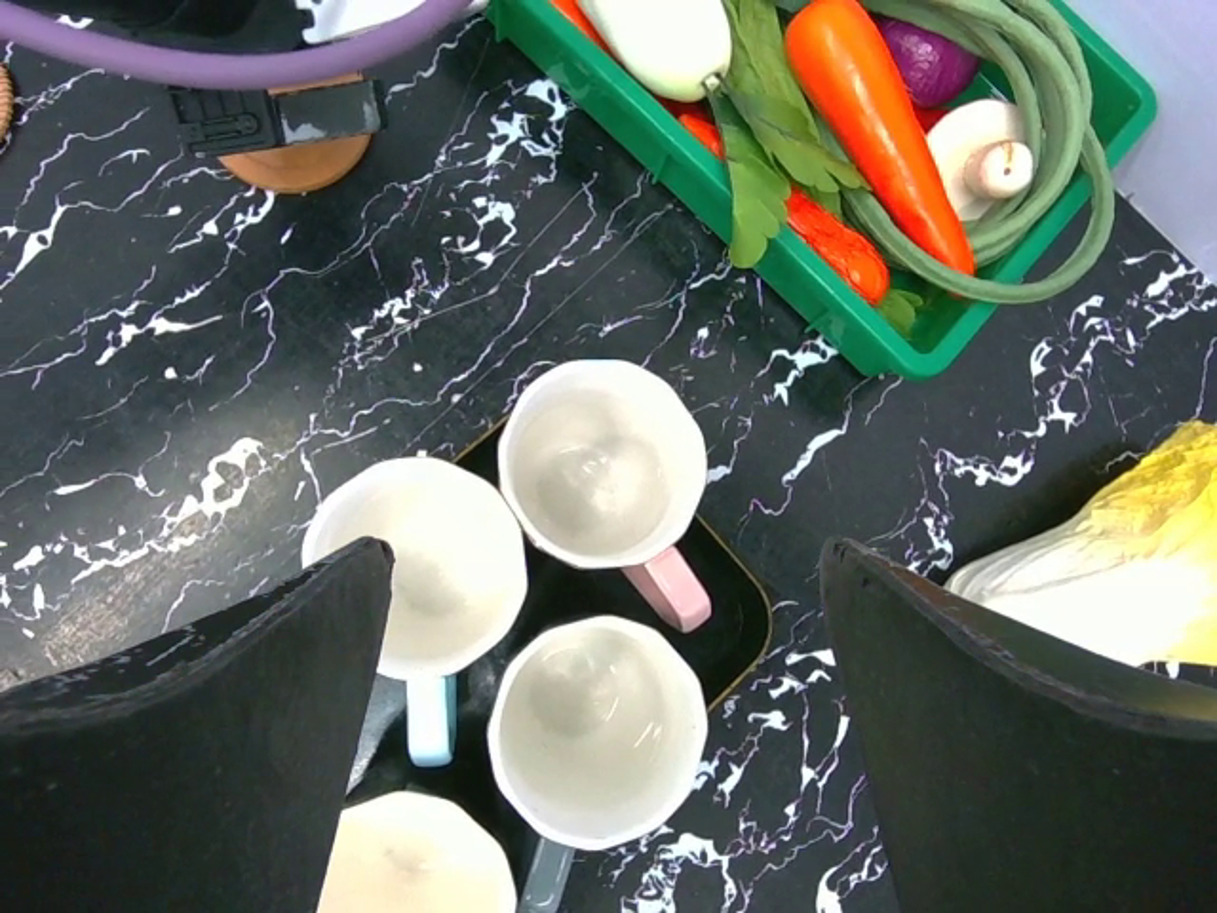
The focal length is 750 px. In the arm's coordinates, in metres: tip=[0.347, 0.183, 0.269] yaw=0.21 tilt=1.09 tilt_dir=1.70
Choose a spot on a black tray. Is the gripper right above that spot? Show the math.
Black tray: pixel (725, 647)
Going straight down, the gripper lands at: (542, 602)
Error right in the picture: about 0.099 m
Error up in the picture: about -0.024 m
Picture right, in the arm's axes = (cos(yaw), sin(yaw)) = (cos(0.21), sin(0.21)) = (0.978, 0.208)
Picture up, in the arm's axes = (-sin(yaw), cos(yaw)) = (-0.208, 0.978)
Move = error right * picture right + error up * picture up = 0.099 * (0.978, 0.208) + (-0.024) * (-0.208, 0.978) = (0.102, -0.003) m
Target = tip + move = (0.347, 0.183) + (0.102, -0.003) = (0.449, 0.180) m
Distance to move = sqrt(0.102^2 + (-0.003)^2) = 0.102 m
Lined up (within 0.02 m)? 0.102 >= 0.02, so no
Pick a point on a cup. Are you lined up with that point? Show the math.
Cup: pixel (601, 447)
Going straight down, the gripper lands at: (542, 602)
Error right in the picture: about 0.022 m
Error up in the picture: about 0.065 m
Picture right, in the arm's axes = (cos(yaw), sin(yaw)) = (cos(0.21), sin(0.21)) = (0.978, 0.208)
Picture up, in the arm's axes = (-sin(yaw), cos(yaw)) = (-0.208, 0.978)
Move = error right * picture right + error up * picture up = 0.022 * (0.978, 0.208) + 0.065 * (-0.208, 0.978) = (0.008, 0.068) m
Target = tip + move = (0.347, 0.183) + (0.008, 0.068) = (0.355, 0.251) m
Distance to move = sqrt(0.008^2 + 0.068^2) = 0.068 m
Lined up (within 0.02 m)? 0.068 >= 0.02, so no
